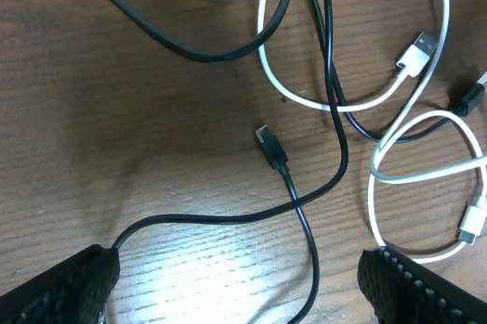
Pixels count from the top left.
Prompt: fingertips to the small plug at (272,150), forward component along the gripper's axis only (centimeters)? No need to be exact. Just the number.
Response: 7

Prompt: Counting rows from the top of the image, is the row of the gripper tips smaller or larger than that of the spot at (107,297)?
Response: smaller

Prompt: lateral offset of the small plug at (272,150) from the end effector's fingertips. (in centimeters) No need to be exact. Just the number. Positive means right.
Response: 2

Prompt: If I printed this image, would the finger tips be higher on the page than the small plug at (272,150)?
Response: no

